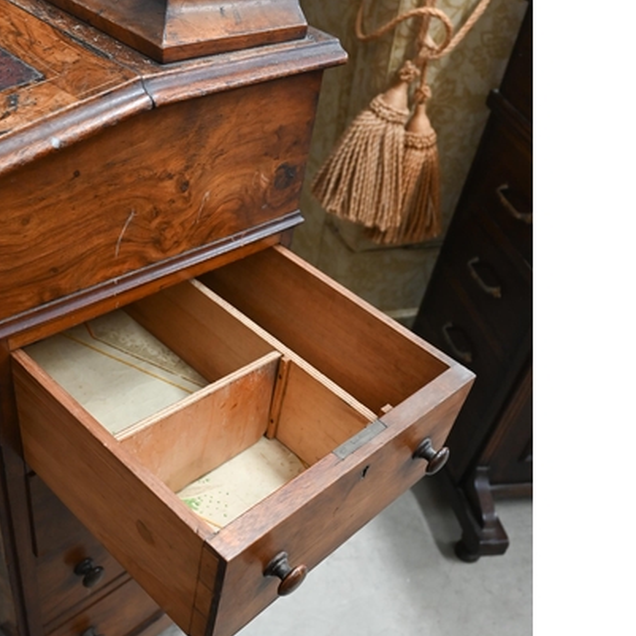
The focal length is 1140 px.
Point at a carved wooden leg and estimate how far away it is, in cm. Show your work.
Location: (475, 516)
Endpoints: (446, 470), (486, 554)
Span in the image = √((486 − 446)² + (554 − 470)²) = 93 px
Physical span ≈ 13.2 cm
Distance = focal length × physical span ÷ span in the image = 1140 × 13.2 ÷ 93 = 161.8 cm
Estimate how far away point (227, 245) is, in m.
1.135
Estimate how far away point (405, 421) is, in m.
1.002
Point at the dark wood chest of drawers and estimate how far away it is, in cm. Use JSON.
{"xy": [490, 311], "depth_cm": 152.2}
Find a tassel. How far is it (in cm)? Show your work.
Location: (370, 162)
Endpoints: (349, 219), (406, 62)
Span in the image = √((406 − 349)² + (219 − 62)²) = 167 px
Physical span ≈ 21.1 cm
Distance = focal length × physical span ÷ span in the image = 1140 × 21.1 ÷ 167 = 144.0 cm
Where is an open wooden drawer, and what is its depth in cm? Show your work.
Location: (221, 409)
Endpoints: (43, 476), (471, 375)
Span in the image = √((471 − 43)² + (476 − 375)²) = 440 px
Physical span ≈ 41.5 cm
Distance = focal length × physical span ÷ span in the image = 1140 × 41.5 ÷ 440 = 107.5 cm
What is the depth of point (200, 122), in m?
1.032
